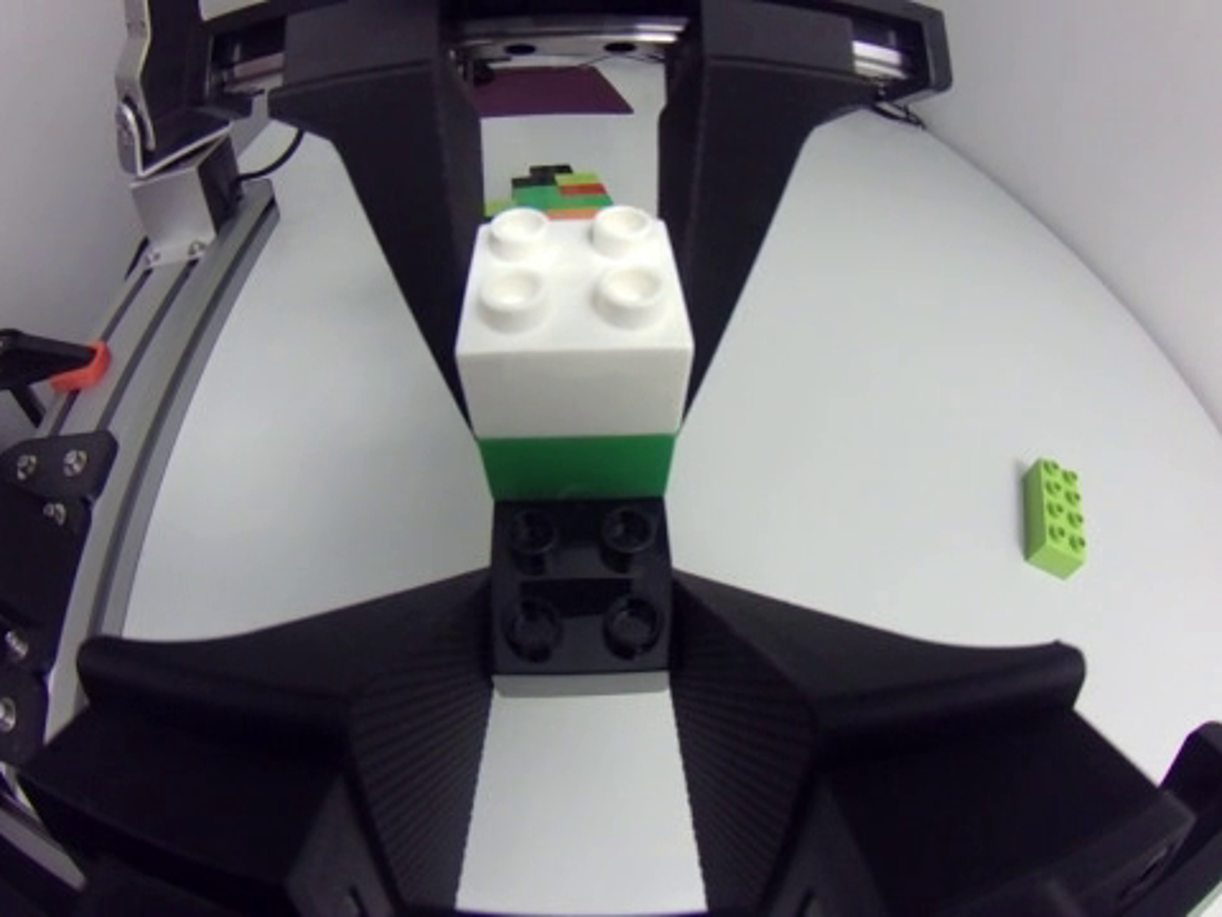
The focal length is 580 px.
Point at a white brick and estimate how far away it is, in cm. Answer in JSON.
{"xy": [576, 334], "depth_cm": 7.5}
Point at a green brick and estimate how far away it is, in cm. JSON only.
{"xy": [1057, 543], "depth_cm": 21.7}
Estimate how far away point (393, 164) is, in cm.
8.4
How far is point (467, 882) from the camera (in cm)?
14.3
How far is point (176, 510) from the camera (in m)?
0.226
